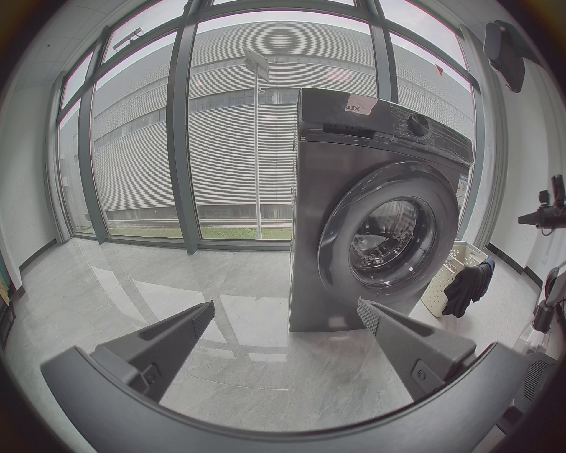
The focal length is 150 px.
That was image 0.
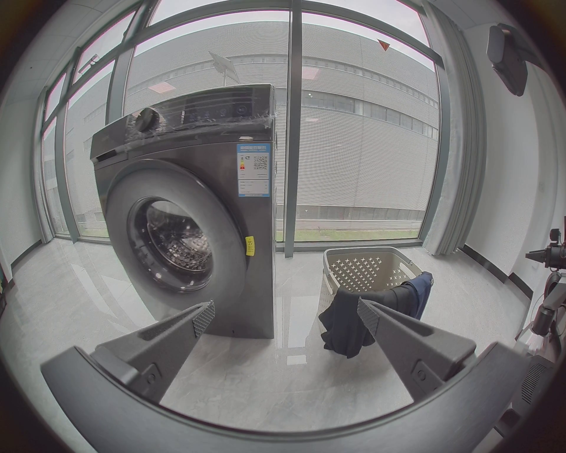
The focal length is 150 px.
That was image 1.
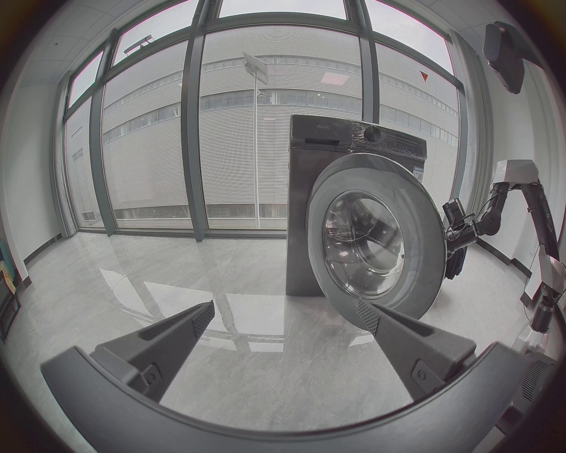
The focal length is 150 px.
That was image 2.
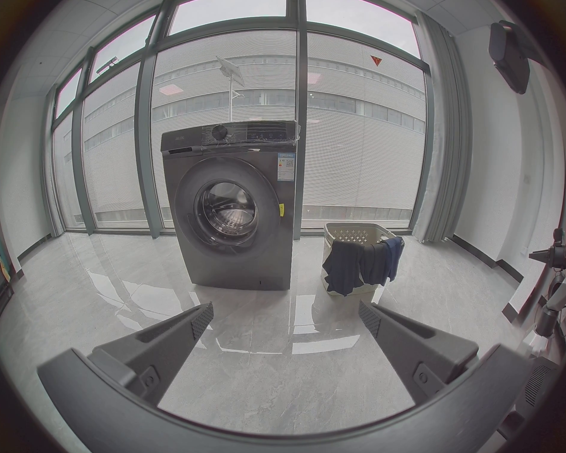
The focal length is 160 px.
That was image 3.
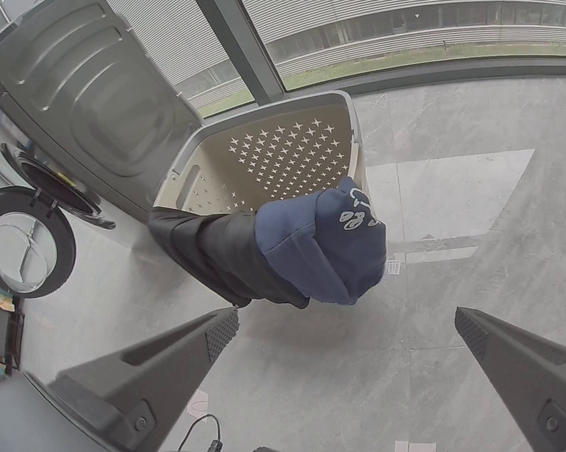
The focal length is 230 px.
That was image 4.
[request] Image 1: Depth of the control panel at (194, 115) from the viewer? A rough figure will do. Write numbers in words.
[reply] Twenty-four centimetres
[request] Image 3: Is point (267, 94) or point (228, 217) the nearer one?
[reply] Point (228, 217)
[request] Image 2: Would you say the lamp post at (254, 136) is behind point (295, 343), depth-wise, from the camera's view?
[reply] Yep
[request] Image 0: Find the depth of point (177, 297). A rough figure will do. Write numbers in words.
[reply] Seventy-three centimetres
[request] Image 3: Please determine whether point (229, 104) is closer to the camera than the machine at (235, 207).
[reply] Nope
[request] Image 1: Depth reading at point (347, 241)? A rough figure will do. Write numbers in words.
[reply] One hundred thirty centimetres
